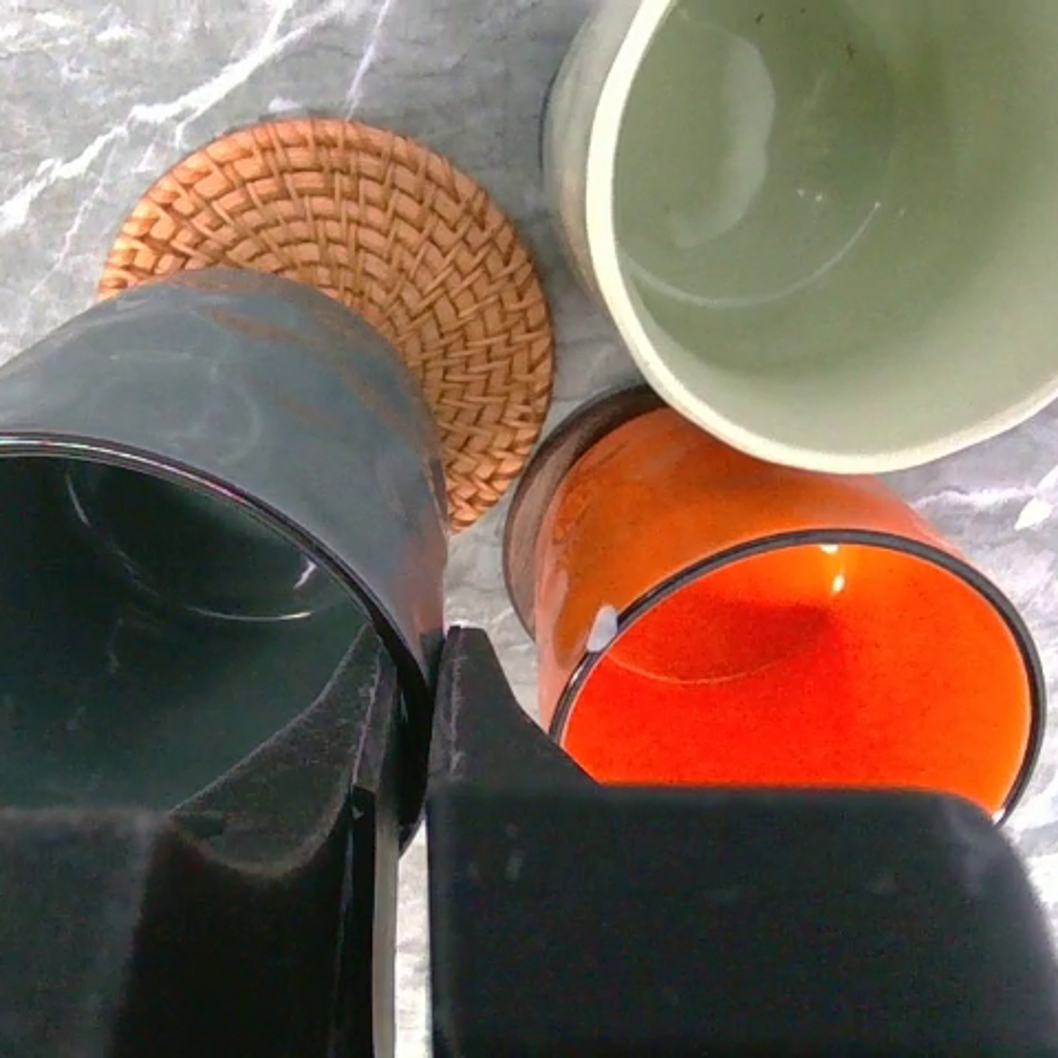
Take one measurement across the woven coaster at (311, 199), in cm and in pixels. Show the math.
True span ≈ 9.9 cm
Edge pixels: (180, 166), (548, 408)
Span in the image = √((548 - 180)² + (408 - 166)²) = 440 px
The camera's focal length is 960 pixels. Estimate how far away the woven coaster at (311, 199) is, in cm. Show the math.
Distance from the camera = focal length · true span / span in the image = 960 · 9.9 / 440 = 21.6 cm
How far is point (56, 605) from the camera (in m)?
0.179
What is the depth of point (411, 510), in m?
0.146
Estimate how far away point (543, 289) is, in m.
0.224
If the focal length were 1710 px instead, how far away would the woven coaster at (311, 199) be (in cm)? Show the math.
Distance from the camera = focal length · true span / span in the image = 1710 · 9.9 / 440 = 38.5 cm
